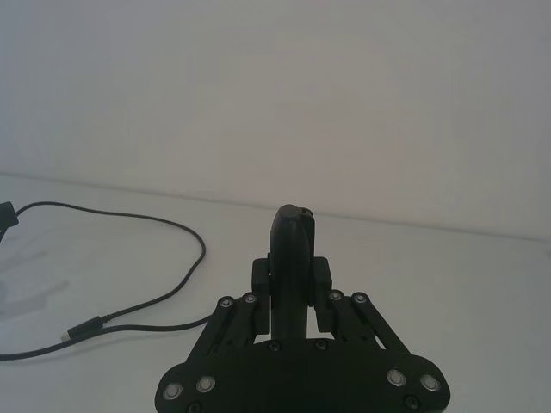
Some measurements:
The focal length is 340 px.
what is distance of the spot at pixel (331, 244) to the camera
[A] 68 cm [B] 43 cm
[B] 43 cm

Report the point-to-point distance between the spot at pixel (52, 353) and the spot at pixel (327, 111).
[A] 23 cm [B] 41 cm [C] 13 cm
[B] 41 cm

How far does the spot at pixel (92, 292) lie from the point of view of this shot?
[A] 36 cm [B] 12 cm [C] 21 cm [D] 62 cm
[A] 36 cm

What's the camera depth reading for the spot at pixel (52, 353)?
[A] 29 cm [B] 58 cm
[A] 29 cm

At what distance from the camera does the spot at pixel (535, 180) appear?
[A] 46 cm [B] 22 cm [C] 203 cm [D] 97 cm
[A] 46 cm

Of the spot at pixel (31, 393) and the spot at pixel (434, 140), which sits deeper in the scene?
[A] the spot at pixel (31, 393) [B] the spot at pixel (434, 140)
[B] the spot at pixel (434, 140)

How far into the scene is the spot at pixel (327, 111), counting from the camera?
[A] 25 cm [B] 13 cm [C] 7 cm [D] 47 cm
[D] 47 cm

